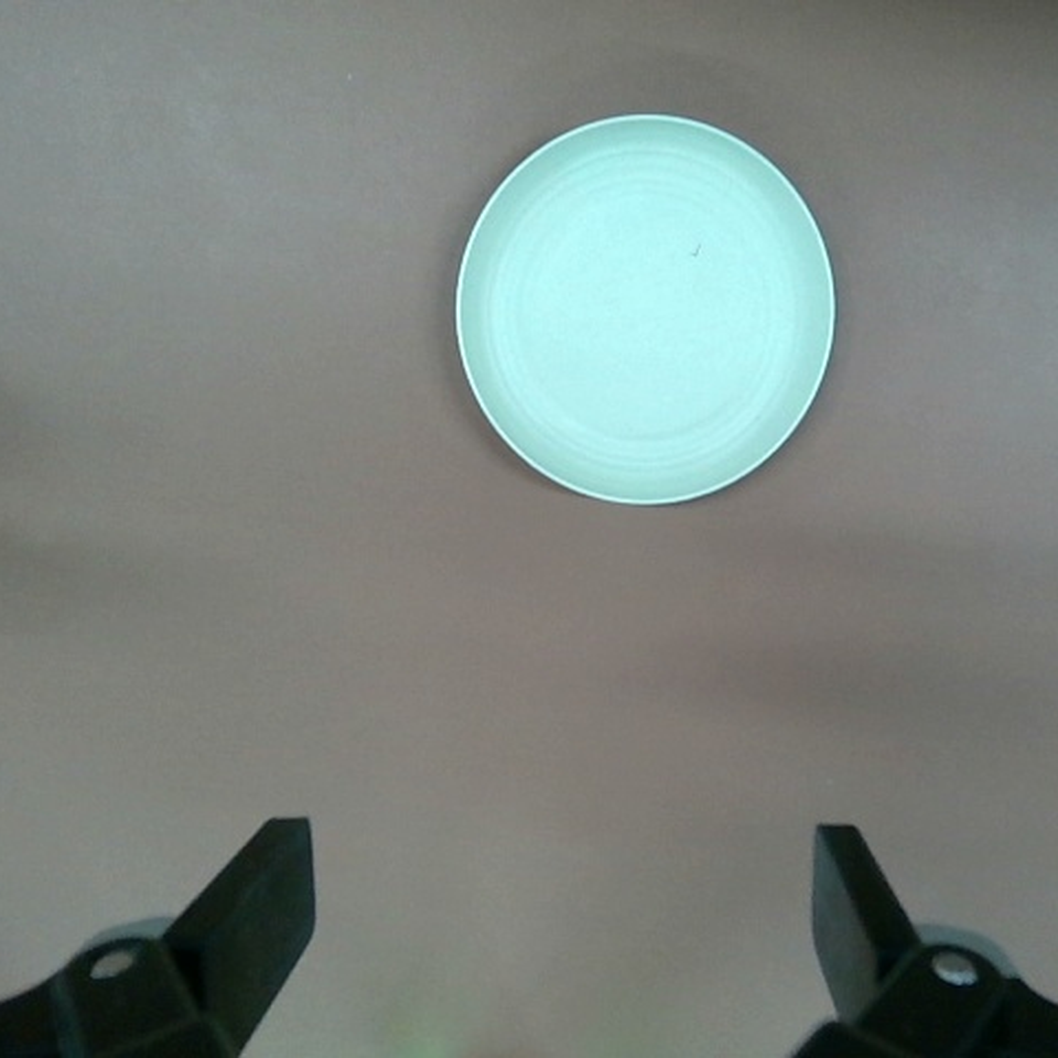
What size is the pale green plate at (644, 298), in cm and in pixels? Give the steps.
Real size ≈ 22.6 cm
Opposite edges: (510, 174), (780, 444)
Size in the image = √((780 - 510)² + (444 - 174)²) = 382 px
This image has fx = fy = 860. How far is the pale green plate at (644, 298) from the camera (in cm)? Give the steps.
Distance from the camera = focal length × real size / size in the image = 860 × 22.6 / 382 = 50.9 cm
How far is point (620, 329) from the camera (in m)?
0.527
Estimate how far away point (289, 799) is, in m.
0.602
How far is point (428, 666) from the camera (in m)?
0.581
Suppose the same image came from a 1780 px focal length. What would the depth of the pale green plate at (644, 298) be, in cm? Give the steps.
Distance from the camera = focal length × real size / size in the image = 1780 × 22.6 / 382 = 105.3 cm
